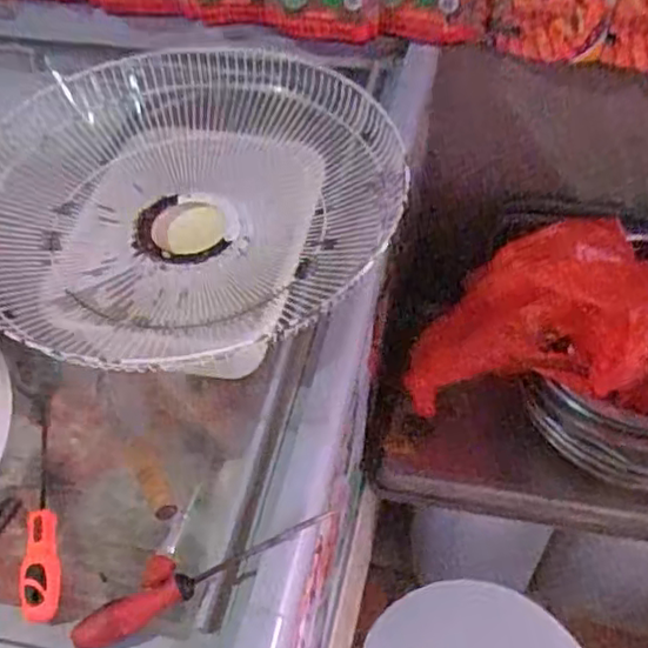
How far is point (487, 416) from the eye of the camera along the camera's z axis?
1.066 m

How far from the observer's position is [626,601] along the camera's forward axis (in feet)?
3.839

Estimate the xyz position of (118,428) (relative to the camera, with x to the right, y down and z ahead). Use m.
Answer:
(-0.248, 0.133, 0.922)

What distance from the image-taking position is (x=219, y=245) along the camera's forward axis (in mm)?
784

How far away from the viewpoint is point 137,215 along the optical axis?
844 mm

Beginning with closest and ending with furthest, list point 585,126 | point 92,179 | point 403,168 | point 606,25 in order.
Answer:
point 403,168 < point 92,179 < point 606,25 < point 585,126

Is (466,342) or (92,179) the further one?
(466,342)

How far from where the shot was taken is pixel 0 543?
851mm

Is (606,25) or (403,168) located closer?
(403,168)

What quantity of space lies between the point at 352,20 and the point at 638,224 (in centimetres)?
54.9

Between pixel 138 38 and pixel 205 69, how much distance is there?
3.84 inches

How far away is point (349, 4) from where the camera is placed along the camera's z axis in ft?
3.568

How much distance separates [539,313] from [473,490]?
0.285 metres

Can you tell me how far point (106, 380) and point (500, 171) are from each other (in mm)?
704

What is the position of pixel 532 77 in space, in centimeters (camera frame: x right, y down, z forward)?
(28.8, -32.7, 110.8)

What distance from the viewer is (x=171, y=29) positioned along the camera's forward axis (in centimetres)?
121.0

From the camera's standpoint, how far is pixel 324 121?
2.896ft

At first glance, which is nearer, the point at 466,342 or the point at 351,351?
the point at 351,351

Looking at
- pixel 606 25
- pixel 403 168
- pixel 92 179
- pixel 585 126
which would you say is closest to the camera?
pixel 403 168

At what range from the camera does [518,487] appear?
108.0 cm

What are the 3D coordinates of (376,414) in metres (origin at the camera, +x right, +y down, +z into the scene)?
(0.080, 0.141, 1.119)

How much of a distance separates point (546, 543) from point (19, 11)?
1136 millimetres

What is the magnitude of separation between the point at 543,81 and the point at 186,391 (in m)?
0.649
